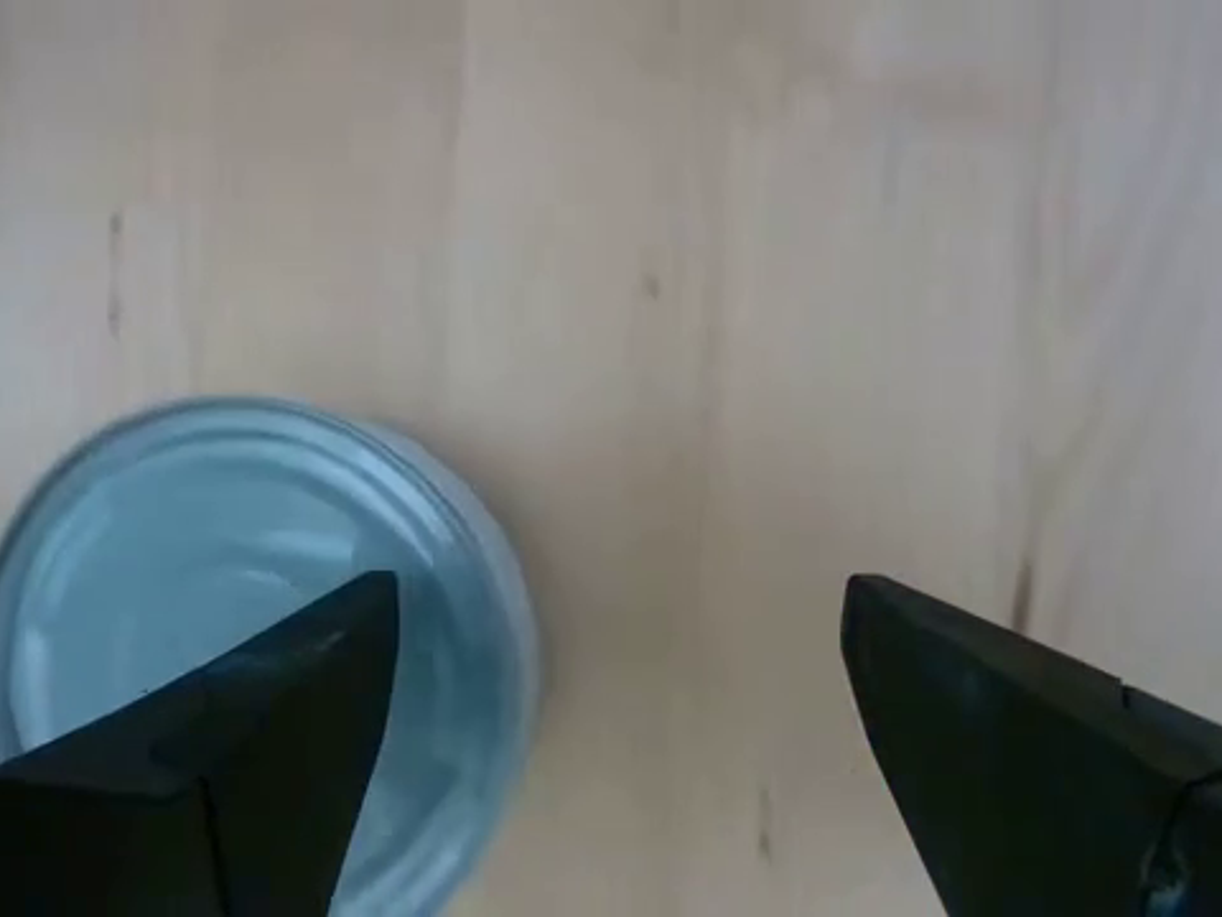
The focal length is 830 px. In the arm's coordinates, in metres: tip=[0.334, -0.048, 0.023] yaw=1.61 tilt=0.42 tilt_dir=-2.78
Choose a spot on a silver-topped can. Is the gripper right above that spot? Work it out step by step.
Silver-topped can: at (154, 576)
Going straight down, the gripper lands at: (606, 590)
Gap right in the image ≈ -0.059 m
Gap up in the image ≈ 0.004 m
Image right, in the arm's axes = (cos(yaw), sin(yaw)) = (cos(1.61), sin(1.61)) = (-0.039, 0.999)
Image up, in the arm's axes = (-sin(yaw), cos(yaw)) = (-0.999, -0.039)
Move = gap right × image right + gap up × image up = -0.059 × (-0.039, 0.999) + 0.004 × (-0.999, -0.039) = (-0.002, -0.059) m
Target = tip + move = (0.334, -0.048) + (-0.002, -0.059) = (0.332, -0.107) m
Length of the move = √((-0.002)² + (-0.059)²) = 0.059 m
Lined up (within 0.02 m)? 0.059 ≥ 0.02, so no
